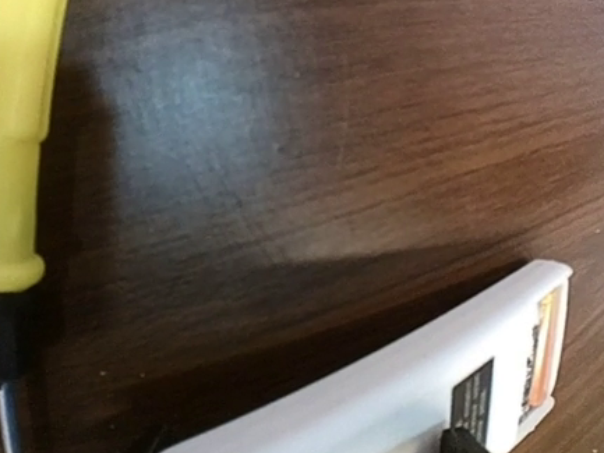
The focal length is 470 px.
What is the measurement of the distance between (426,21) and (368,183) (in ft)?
0.145

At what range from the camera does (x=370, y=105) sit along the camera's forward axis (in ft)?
0.348

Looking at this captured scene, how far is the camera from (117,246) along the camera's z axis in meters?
0.090

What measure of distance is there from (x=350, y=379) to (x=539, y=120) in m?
0.099

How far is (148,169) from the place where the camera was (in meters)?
0.089

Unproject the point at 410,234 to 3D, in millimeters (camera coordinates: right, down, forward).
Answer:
(28, 2, 118)

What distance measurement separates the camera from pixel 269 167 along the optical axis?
3.92 inches

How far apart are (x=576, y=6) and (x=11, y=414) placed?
19.7 cm

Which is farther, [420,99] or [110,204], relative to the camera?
[420,99]

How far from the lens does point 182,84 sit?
8.9 centimetres

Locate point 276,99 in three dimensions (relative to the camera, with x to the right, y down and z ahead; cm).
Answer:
(-0.5, -2.7, 9.7)

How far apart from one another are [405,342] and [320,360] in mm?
25

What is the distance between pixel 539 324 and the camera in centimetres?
11.9

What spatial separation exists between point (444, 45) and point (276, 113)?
0.164ft

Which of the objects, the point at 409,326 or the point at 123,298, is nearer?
the point at 123,298

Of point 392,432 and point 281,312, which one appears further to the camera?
point 281,312

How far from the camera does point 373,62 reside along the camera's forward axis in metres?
0.104

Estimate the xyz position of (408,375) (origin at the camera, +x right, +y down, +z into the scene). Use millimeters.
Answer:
(21, 29, 88)

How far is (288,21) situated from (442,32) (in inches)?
1.69

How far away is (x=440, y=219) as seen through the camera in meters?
0.120

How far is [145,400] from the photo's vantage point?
0.098 metres
